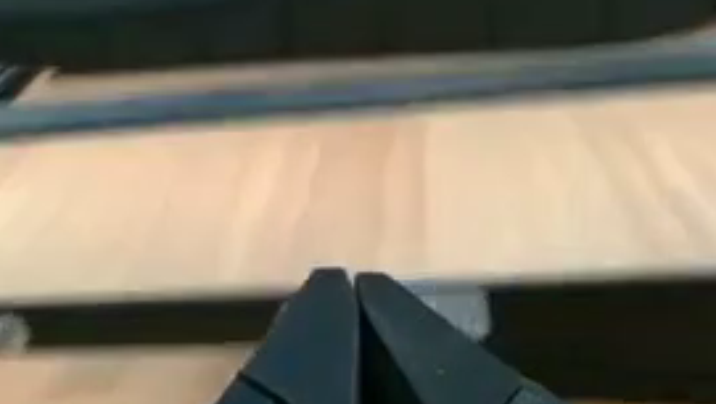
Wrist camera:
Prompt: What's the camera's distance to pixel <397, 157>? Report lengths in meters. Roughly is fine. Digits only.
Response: 0.17

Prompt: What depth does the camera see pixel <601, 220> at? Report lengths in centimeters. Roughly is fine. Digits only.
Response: 15

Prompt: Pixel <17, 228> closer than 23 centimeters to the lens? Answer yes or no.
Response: yes

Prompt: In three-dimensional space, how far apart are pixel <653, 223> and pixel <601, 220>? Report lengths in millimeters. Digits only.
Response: 8

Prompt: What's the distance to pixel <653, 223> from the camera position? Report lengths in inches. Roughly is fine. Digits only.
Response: 6

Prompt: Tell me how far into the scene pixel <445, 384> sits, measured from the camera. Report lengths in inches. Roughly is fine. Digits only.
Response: 3

